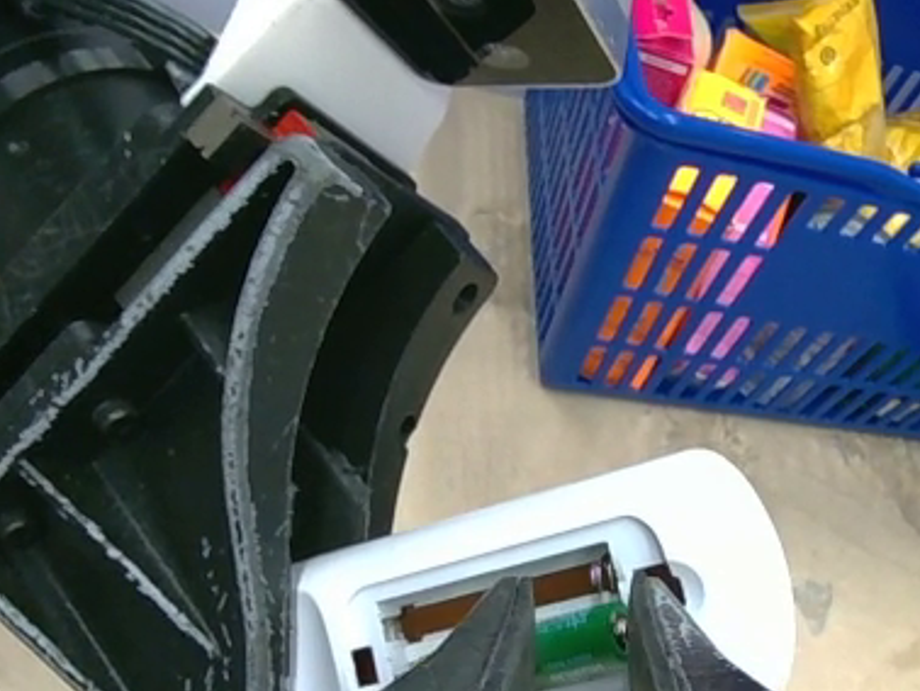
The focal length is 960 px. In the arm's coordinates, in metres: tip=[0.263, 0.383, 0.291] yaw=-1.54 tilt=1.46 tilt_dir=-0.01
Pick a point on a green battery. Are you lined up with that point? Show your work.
Green battery: at (575, 638)
Where the gripper would land, going straight down: (559, 622)
Gap right in the image ≈ 0.004 m
Gap up in the image ≈ -0.002 m
Image right, in the arm's axes = (cos(yaw), sin(yaw)) = (cos(-1.54), sin(-1.54)) = (0.031, -1.000)
Image up, in the arm's axes = (-sin(yaw), cos(yaw)) = (1.000, 0.031)
Move = gap right · image right + gap up · image up = 0.004 · (0.031, -1.000) + (-0.002) · (1.000, 0.031) = (-0.002, -0.004) m
Target = tip + move = (0.263, 0.383) + (-0.002, -0.004) = (0.261, 0.379) m
Distance to move = √((-0.002)² + (-0.004)²) = 0.004 m
Lined up (within 0.02 m)? 0.004 < 0.02, so yes
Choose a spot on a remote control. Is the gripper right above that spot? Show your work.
Remote control: at (726, 543)
Where the gripper would land, going straight down: (559, 622)
Gap right in the image ≈ 0.023 m
Gap up in the image ≈ 0.010 m
Image right, in the arm's axes = (cos(yaw), sin(yaw)) = (cos(-1.54), sin(-1.54)) = (0.031, -1.000)
Image up, in the arm's axes = (-sin(yaw), cos(yaw)) = (1.000, 0.031)
Move = gap right · image right + gap up · image up = 0.023 · (0.031, -1.000) + 0.010 · (1.000, 0.031) = (0.011, -0.023) m
Target = tip + move = (0.263, 0.383) + (0.011, -0.023) = (0.274, 0.360) m
Distance to move = √(0.011² + (-0.023)²) = 0.025 m
Lined up (within 0.02 m)? 0.025 ≥ 0.02, so no
